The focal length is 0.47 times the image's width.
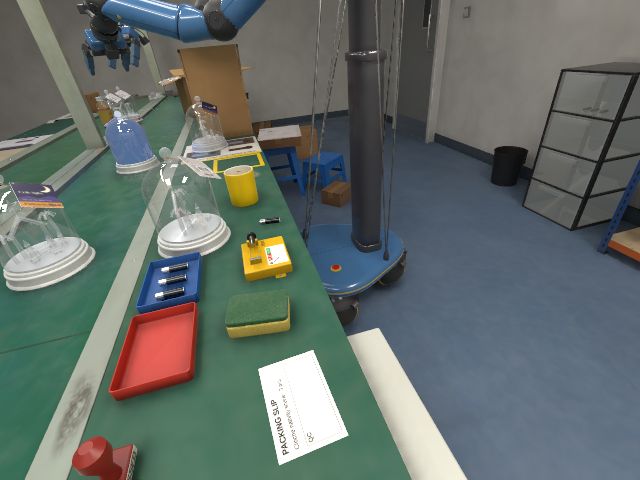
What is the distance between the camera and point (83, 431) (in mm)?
379

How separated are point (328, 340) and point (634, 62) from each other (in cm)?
252.5

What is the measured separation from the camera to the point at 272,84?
491.1 cm

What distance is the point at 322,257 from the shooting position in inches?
57.90

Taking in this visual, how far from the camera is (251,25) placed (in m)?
4.464

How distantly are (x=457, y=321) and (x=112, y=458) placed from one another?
1403 mm

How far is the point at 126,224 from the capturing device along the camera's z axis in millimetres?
858

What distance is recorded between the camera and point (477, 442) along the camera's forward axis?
100.6 centimetres

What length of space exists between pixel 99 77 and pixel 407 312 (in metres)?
5.123

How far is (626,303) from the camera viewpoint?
1438 millimetres

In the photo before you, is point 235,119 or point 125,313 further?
point 235,119

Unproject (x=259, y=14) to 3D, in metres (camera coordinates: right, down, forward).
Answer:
(-0.854, -3.183, 4.426)

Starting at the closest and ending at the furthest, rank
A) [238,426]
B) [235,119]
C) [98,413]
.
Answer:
[238,426] → [98,413] → [235,119]

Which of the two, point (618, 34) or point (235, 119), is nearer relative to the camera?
point (235, 119)

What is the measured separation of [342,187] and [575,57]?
1.774m

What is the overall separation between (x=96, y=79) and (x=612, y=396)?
19.257 ft

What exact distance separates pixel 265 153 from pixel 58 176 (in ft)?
4.828

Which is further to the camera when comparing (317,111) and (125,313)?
(317,111)

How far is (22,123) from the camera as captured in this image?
4.316m

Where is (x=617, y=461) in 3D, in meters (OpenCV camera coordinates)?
(0.886, 0.659, 0.933)

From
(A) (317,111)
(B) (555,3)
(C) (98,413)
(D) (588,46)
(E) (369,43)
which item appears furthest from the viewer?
(A) (317,111)

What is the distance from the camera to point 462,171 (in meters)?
2.918

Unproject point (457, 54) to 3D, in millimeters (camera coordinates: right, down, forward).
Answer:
(1369, -1847, 3121)
